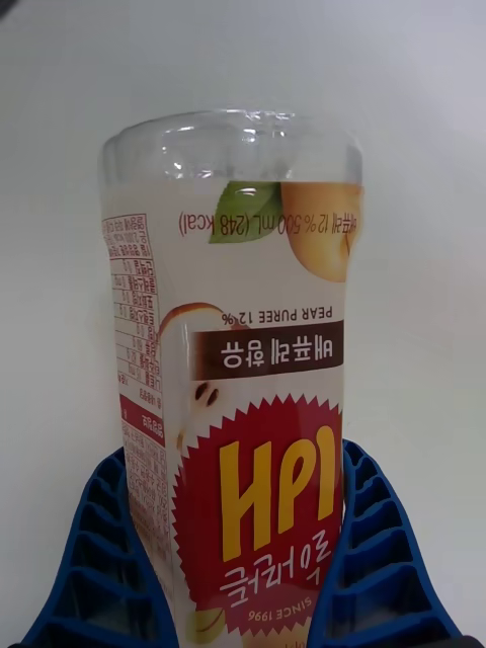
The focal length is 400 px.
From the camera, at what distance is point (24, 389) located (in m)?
0.154

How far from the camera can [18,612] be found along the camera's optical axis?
0.142 meters

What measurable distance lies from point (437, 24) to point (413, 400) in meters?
0.306

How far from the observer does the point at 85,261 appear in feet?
0.564

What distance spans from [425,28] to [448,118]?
2.96 inches

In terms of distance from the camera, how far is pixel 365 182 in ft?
0.840

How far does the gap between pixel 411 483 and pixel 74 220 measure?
0.233 meters

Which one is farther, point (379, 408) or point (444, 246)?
point (444, 246)

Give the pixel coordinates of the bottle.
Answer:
(238, 375)

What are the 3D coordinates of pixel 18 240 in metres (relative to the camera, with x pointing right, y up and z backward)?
(-0.090, 0.035, -0.161)

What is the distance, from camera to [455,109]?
12.39 inches

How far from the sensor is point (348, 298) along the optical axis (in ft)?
0.771

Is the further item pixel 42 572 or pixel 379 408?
pixel 379 408

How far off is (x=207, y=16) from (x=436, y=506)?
318mm

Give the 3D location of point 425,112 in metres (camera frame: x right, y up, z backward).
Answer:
(0.141, 0.161, -0.296)

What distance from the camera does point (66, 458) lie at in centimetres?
15.7

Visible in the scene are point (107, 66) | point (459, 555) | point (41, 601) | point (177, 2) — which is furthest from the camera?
point (459, 555)

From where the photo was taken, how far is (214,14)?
0.222m
